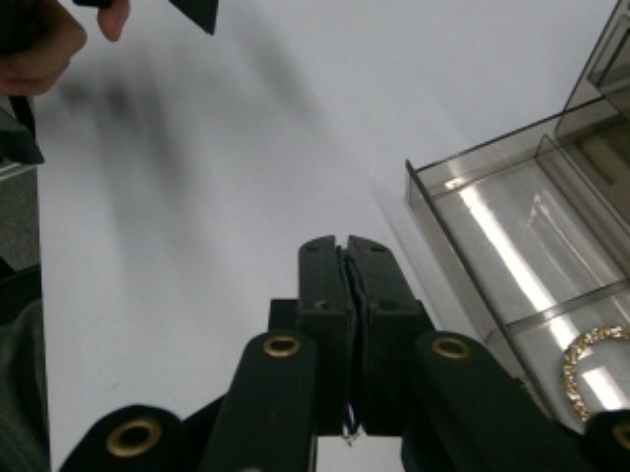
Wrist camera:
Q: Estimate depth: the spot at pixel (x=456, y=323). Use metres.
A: ~0.194 metres
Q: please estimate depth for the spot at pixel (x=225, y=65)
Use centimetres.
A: ~29.3 centimetres
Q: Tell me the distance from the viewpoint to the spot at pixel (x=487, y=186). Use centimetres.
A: ~22.5 centimetres
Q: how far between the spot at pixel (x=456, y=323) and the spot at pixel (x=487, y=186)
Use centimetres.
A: ~7.3 centimetres
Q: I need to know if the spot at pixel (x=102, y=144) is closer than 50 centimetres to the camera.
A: yes
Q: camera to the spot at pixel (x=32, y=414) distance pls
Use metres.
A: ~0.293 metres
